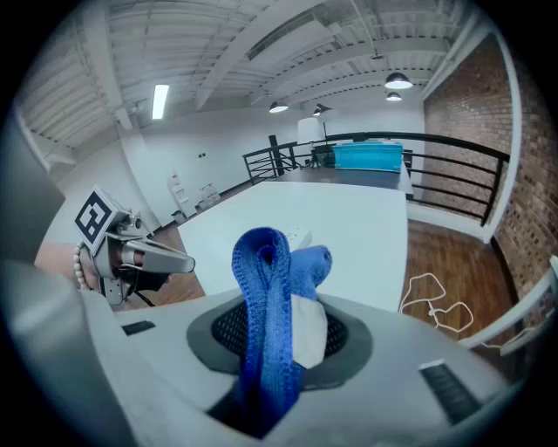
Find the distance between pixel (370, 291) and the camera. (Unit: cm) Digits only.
15.5
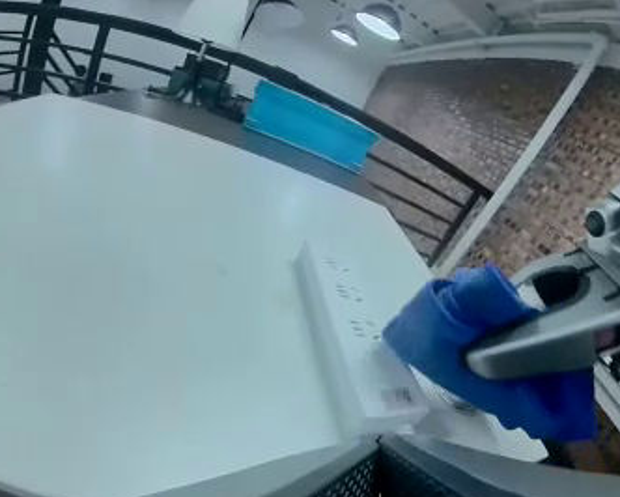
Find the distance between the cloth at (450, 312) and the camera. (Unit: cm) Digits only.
14.0
